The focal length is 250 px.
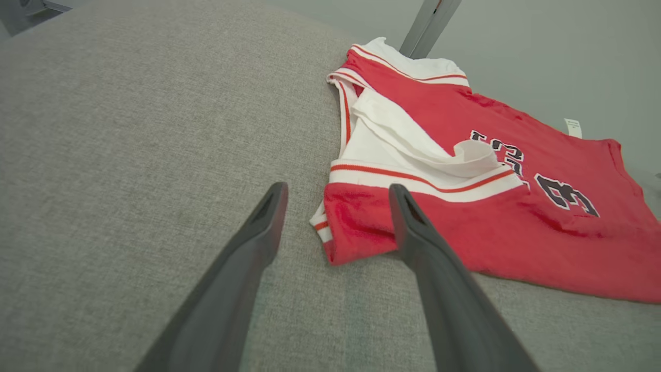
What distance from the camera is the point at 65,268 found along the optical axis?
0.103 metres

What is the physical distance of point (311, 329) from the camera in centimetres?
12.0

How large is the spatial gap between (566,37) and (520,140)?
51.9cm

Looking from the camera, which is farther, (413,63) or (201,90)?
(413,63)

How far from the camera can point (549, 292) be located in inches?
6.77

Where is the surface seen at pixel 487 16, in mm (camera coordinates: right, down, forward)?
(359, -370, 556)

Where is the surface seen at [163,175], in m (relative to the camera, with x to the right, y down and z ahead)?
(-0.092, -0.001, 0.138)

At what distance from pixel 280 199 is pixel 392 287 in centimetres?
8.9

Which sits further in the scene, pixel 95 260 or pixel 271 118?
pixel 271 118

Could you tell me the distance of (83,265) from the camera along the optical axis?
10.6cm

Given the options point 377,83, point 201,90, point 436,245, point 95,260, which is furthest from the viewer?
point 377,83

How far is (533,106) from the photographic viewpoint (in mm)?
693

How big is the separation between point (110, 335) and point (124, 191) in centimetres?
6.7

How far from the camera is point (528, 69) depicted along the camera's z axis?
0.624 meters

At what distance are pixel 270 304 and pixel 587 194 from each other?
1.135ft

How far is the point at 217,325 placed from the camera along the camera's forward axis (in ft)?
0.186

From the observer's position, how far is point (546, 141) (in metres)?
0.316

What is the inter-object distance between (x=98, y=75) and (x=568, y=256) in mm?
377

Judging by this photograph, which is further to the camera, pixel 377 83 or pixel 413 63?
pixel 413 63

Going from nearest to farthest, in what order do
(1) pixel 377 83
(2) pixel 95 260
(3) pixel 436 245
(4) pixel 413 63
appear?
(3) pixel 436 245
(2) pixel 95 260
(1) pixel 377 83
(4) pixel 413 63

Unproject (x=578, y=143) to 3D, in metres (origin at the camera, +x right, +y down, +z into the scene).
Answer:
(0.355, -0.050, 0.345)

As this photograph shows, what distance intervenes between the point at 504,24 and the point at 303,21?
1.720 ft

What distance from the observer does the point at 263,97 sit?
19.8cm
